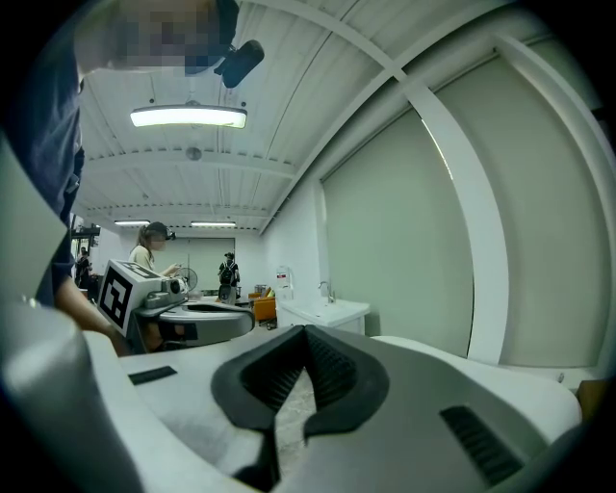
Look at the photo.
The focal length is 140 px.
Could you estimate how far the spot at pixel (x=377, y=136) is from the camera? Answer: Close to 116.0 centimeters.
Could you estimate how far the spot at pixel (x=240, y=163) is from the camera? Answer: Close to 166.7 centimeters.
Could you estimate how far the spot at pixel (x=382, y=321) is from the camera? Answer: Close to 114.7 centimeters.
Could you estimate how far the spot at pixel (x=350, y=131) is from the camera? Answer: Close to 124.4 centimeters.
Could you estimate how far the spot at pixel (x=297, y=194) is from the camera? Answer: Close to 240.0 centimeters.
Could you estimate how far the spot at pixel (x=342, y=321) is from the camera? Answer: Close to 98.1 centimeters.
